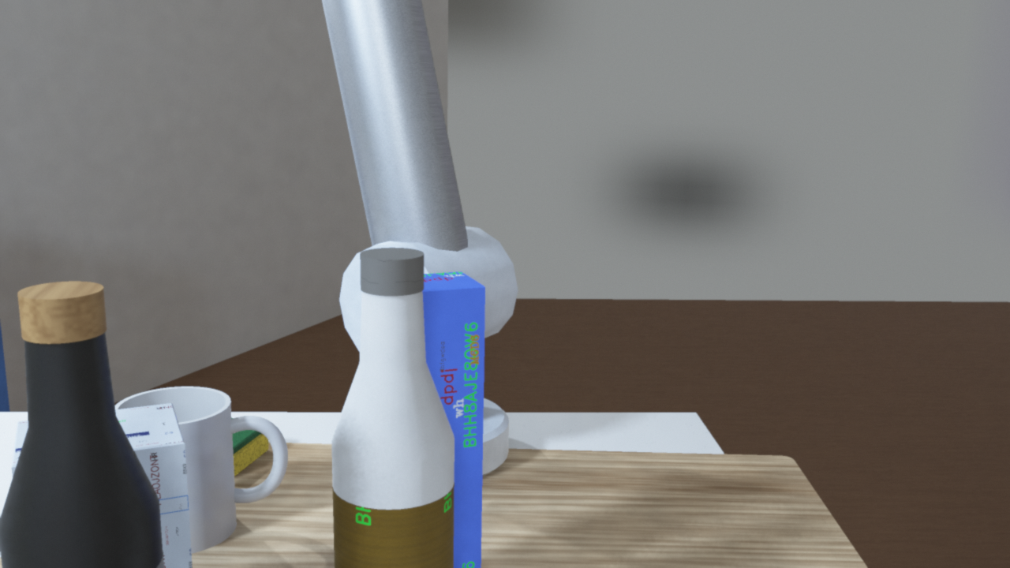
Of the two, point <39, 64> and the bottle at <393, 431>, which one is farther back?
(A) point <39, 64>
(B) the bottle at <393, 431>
(A) point <39, 64>
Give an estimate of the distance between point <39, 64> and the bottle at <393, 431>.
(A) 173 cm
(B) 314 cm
(B) 314 cm
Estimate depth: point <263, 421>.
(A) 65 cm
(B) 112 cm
(A) 65 cm
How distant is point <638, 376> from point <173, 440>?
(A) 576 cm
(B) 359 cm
(B) 359 cm
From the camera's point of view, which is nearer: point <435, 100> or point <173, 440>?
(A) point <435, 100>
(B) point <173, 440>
(B) point <173, 440>
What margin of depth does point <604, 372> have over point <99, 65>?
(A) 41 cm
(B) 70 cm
(B) 70 cm
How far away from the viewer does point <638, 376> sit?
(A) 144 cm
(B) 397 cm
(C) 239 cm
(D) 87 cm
(B) 397 cm
